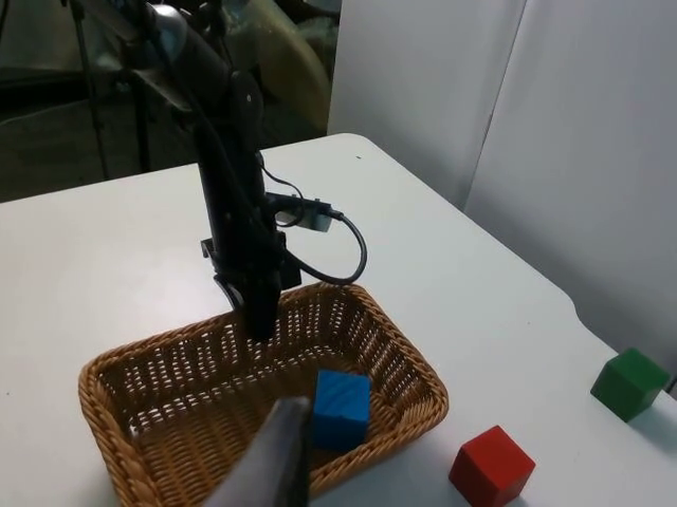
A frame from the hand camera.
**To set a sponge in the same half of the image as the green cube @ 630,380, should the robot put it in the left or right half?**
right

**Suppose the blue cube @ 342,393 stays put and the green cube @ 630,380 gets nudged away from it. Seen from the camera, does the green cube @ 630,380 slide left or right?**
right

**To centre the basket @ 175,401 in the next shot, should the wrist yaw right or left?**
left

